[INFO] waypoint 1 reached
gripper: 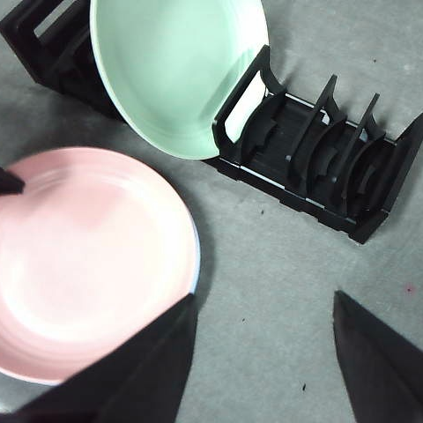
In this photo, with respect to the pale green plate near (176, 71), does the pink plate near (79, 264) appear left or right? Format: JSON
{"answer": "left"}
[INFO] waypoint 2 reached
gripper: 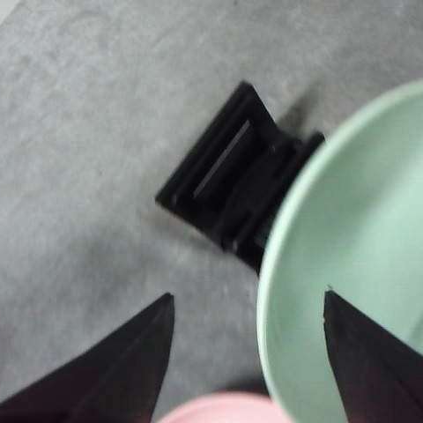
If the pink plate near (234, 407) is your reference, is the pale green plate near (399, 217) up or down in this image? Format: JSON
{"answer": "up"}
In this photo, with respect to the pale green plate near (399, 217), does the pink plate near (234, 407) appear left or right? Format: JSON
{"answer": "left"}
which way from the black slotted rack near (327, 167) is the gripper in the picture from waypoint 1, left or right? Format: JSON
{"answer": "left"}
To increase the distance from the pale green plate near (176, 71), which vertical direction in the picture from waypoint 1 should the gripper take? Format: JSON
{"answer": "down"}
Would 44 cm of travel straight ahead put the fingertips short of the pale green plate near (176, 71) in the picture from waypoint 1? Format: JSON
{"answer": false}
